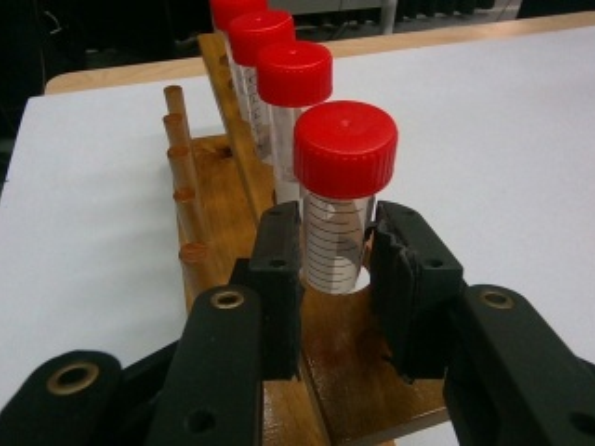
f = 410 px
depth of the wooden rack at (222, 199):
0.24 m.
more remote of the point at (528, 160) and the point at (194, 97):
The point at (194, 97).
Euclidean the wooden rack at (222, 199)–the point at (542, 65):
0.39 m.
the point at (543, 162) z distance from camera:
0.30 m.
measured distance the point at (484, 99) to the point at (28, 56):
1.33 m.
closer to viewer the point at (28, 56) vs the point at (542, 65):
The point at (542, 65).
